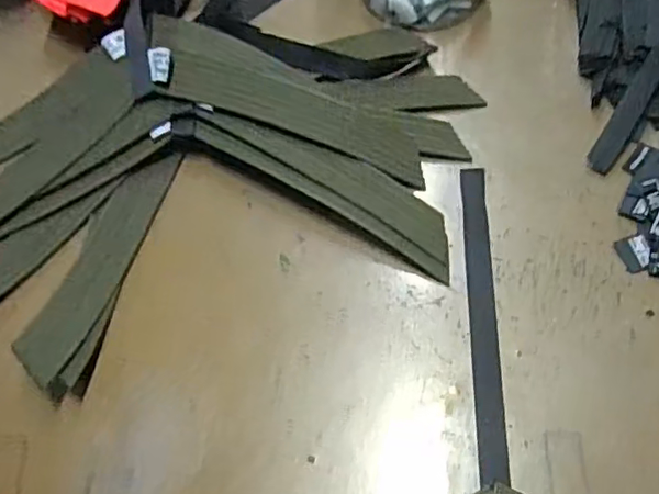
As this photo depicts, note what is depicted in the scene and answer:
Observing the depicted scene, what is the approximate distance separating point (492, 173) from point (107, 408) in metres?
0.281

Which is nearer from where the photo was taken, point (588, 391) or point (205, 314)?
point (588, 391)

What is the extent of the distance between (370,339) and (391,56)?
0.736 feet

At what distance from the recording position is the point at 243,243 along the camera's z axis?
42.8 cm

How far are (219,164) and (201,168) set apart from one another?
0.012 metres

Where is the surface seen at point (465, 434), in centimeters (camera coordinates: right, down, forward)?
(7.6, 10.5, 33.7)

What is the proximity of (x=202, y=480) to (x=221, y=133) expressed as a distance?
0.729ft

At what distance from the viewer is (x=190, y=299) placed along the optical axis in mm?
412

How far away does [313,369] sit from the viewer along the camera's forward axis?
1.235ft

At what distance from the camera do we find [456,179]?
426mm

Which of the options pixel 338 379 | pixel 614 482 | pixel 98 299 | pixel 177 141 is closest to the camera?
pixel 614 482

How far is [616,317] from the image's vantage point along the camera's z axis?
0.360 metres

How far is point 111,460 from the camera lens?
0.367m

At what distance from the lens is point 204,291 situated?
16.28 inches

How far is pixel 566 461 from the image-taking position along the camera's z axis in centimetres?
31.9

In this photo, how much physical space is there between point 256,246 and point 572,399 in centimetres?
22.0

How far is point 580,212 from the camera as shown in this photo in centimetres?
40.2

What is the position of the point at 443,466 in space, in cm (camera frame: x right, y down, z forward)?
(6.2, 12.1, 32.9)

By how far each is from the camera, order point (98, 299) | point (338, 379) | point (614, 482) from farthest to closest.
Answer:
point (98, 299) → point (338, 379) → point (614, 482)

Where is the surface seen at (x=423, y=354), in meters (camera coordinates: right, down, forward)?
(0.057, 0.064, 0.367)

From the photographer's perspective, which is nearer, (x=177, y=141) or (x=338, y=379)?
(x=338, y=379)

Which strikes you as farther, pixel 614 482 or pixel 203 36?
pixel 203 36

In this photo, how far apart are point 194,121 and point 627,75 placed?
0.291 metres
